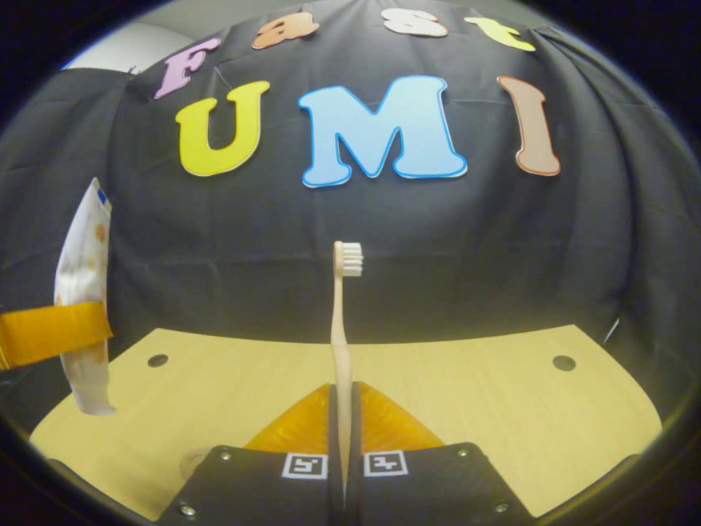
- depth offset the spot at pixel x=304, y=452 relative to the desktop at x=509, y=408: -0.180 meters.
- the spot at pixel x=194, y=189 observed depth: 0.558 meters.
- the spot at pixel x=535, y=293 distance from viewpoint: 0.486 meters.
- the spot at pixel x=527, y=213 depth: 0.446 meters.
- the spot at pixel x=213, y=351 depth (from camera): 0.444 meters.
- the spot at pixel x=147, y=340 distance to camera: 0.454 meters.
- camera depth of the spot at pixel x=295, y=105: 0.479 meters.
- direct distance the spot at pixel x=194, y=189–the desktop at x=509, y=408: 0.839 meters.
